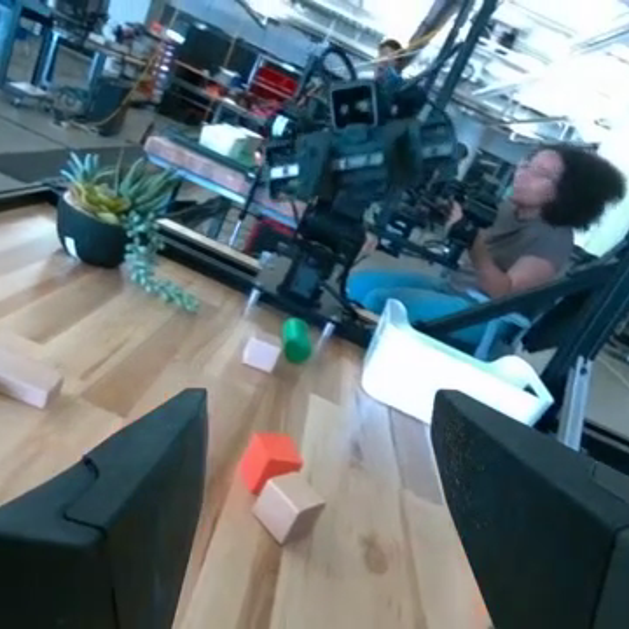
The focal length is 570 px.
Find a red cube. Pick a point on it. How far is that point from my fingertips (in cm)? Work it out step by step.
Where the fingertips would meet: pixel (332, 418), depth ≈ 11.0 cm
Red cube: pixel (271, 458), depth ≈ 38.7 cm
Forward = object depth - fingertip depth = 38.7 - 11.0 = 27.7 cm
Right of the fingertips ≈ -1.6 cm
Down from the fingertips ≈ 7.6 cm
Straight-line distance = √(forward² + right² + down²) = √(27.7² + (-1.6)² + 7.6²) = 28.8 cm
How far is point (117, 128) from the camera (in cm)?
458.0
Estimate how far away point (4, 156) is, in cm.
378.0
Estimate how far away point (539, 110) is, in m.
4.193
